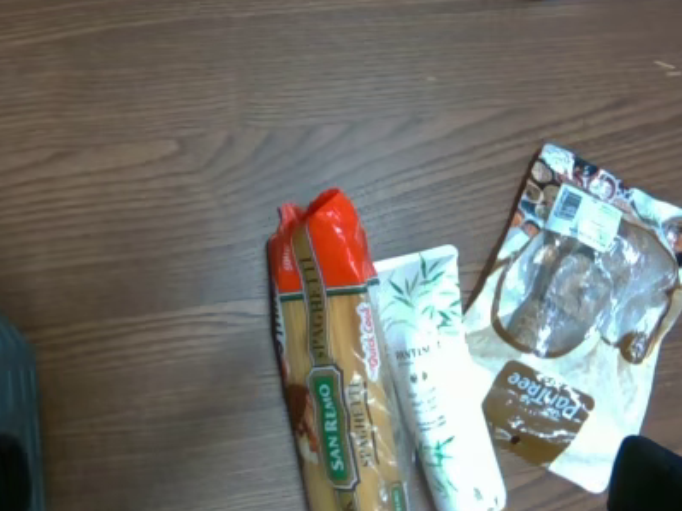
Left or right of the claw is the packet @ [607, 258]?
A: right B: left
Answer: A
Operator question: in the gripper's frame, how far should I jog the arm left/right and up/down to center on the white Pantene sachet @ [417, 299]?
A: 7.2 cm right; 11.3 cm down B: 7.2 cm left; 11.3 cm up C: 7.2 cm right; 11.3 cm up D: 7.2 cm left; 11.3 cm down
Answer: A
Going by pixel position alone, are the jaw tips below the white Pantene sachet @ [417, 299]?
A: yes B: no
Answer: A
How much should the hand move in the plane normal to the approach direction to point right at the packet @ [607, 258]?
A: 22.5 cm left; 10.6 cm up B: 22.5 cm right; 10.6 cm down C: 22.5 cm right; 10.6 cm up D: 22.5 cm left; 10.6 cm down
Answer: B
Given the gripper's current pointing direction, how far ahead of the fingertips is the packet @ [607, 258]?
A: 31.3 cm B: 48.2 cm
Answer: A
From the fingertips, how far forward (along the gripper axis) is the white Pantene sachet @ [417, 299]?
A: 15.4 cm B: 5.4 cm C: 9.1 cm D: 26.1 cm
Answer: D
